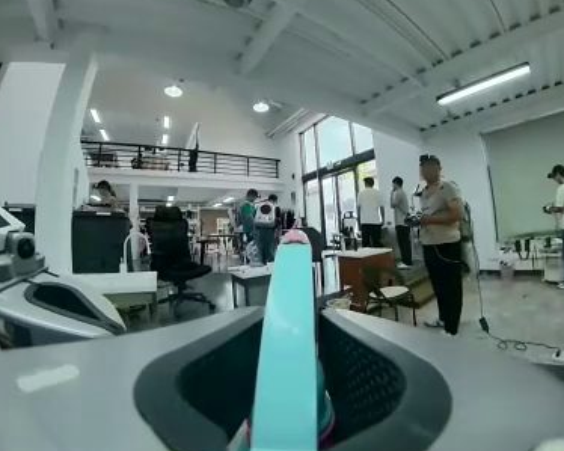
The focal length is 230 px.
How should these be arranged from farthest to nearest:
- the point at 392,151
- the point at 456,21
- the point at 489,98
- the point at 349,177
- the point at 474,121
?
the point at 349,177 → the point at 392,151 → the point at 474,121 → the point at 489,98 → the point at 456,21

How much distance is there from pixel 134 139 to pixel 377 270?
8.56 metres

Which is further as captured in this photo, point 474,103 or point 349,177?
point 349,177

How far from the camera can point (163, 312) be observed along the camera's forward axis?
2.27 metres

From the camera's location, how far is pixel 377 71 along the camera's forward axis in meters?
2.30

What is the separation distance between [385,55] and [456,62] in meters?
0.96

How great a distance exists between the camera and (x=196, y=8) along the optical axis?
138.2cm

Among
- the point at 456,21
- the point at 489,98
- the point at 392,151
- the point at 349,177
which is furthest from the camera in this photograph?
the point at 349,177

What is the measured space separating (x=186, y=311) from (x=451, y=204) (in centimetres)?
276.7

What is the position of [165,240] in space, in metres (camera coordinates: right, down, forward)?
(-1.348, 0.191, 2.519)

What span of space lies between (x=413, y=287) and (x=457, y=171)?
254.5 centimetres

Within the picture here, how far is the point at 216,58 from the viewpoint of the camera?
1993 mm

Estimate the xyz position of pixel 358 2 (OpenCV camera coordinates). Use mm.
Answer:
(614, -1847, 1321)

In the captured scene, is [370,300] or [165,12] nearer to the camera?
[165,12]

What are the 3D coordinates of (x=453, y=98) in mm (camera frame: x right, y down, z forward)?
(2139, -1548, 2150)

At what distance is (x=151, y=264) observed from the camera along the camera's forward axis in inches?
86.19

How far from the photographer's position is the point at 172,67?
1.81 metres

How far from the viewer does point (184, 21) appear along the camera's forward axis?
1.51m

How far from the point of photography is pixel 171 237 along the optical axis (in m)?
2.58

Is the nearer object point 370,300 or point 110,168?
point 370,300

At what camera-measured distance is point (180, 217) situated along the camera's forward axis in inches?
107.13

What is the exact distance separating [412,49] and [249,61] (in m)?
1.77

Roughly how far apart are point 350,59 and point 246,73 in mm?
1185
